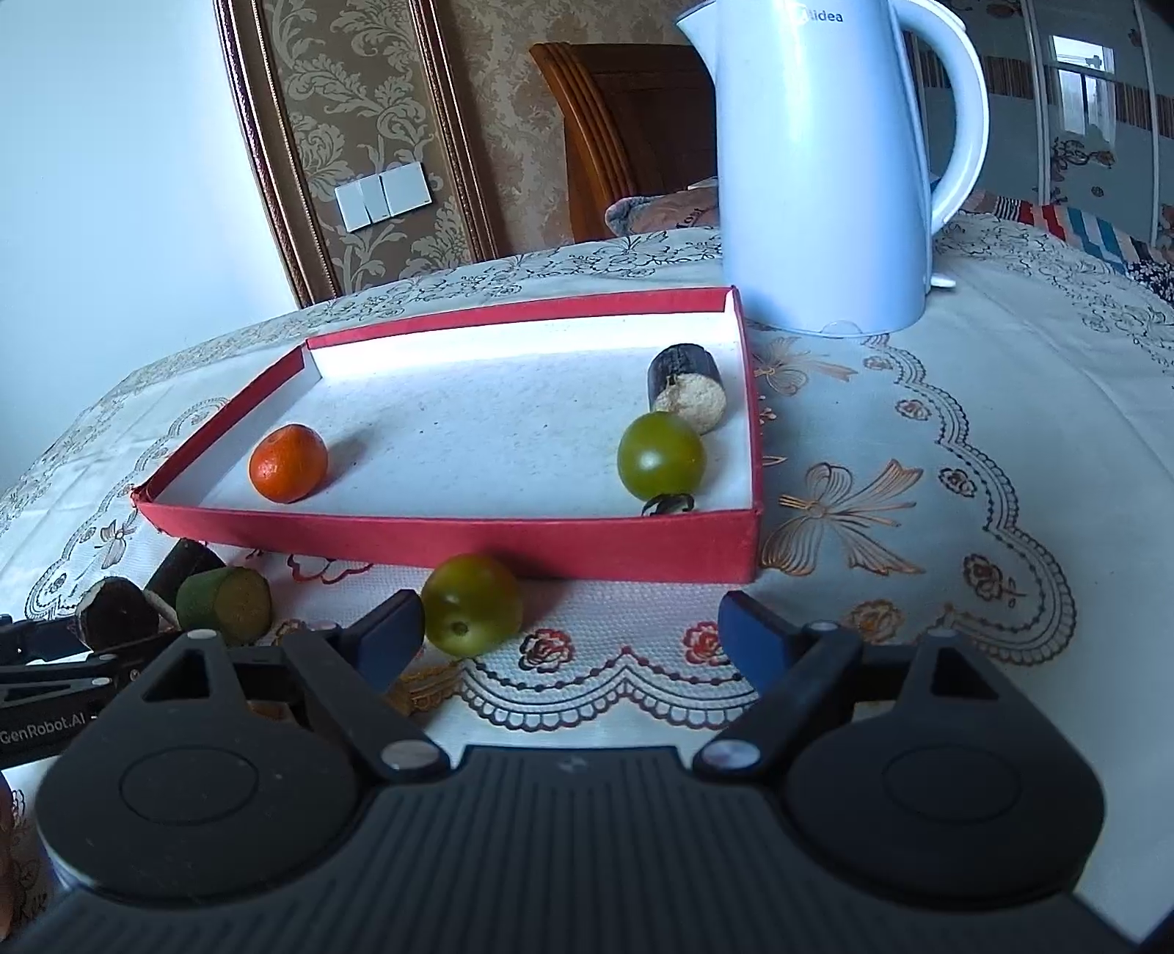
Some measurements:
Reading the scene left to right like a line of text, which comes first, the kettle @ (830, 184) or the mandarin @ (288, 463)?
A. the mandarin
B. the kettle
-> A.
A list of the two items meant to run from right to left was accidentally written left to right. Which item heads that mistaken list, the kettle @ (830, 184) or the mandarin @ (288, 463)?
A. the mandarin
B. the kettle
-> A.
